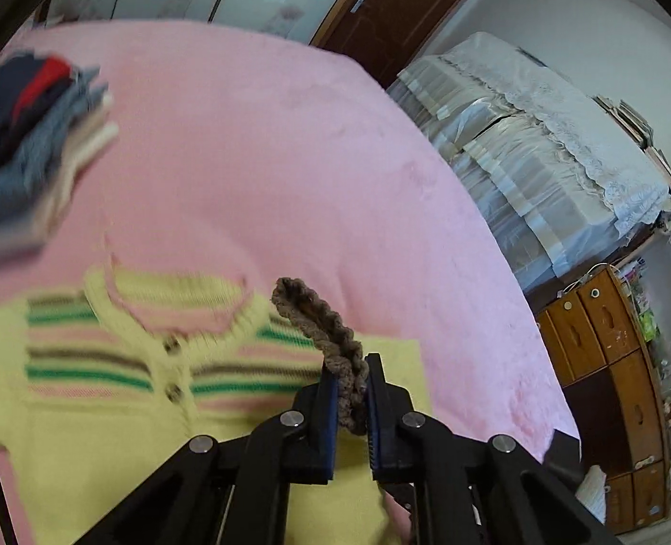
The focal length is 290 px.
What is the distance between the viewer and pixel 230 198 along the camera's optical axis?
313mm

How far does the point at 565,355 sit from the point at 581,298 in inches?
9.14

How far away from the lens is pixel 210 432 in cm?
16.6

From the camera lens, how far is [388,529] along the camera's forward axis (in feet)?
0.557

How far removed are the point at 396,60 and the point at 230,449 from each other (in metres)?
3.144

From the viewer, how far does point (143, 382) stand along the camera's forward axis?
0.532 ft

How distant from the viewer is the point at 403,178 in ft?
1.756

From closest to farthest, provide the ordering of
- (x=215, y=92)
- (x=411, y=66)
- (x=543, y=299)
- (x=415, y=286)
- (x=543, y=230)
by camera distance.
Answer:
(x=415, y=286)
(x=215, y=92)
(x=543, y=230)
(x=543, y=299)
(x=411, y=66)

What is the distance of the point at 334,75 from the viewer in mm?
833

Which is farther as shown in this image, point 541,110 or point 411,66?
point 411,66

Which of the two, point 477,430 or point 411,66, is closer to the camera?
point 477,430

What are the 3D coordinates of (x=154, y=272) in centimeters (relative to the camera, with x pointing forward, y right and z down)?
(21.1, -15.2, -0.2)

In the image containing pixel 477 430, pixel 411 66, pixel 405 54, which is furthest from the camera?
pixel 405 54

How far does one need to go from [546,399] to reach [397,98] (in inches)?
72.01

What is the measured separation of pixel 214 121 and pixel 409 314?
406 millimetres

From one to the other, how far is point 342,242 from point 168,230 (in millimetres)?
201

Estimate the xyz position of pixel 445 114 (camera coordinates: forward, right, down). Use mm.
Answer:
(1251, 544, -806)

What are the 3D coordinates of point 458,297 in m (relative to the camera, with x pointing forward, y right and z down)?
(0.399, 0.180, 0.035)

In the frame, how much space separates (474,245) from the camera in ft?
1.705

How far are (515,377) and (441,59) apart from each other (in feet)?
5.977

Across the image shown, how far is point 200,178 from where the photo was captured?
0.310 m

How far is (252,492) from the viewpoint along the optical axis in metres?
0.047

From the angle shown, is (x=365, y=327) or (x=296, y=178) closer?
(x=365, y=327)
